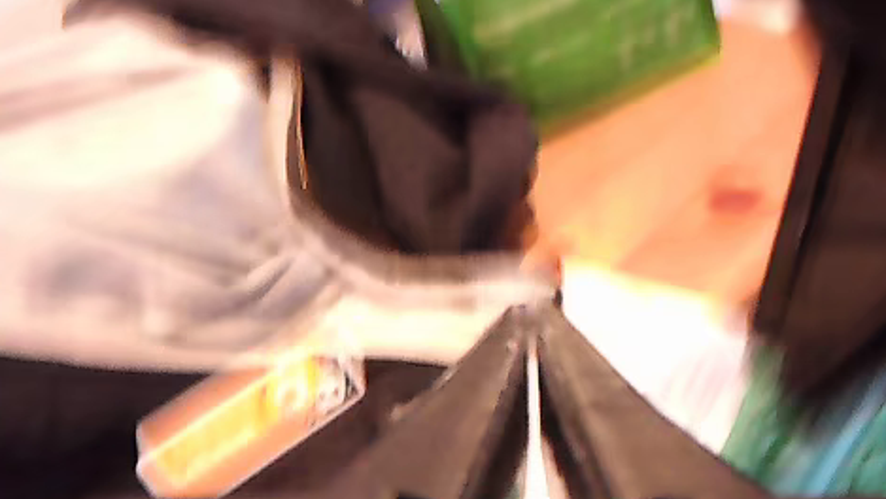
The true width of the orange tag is 4.8 centimeters.
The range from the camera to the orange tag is 39.8 centimeters.
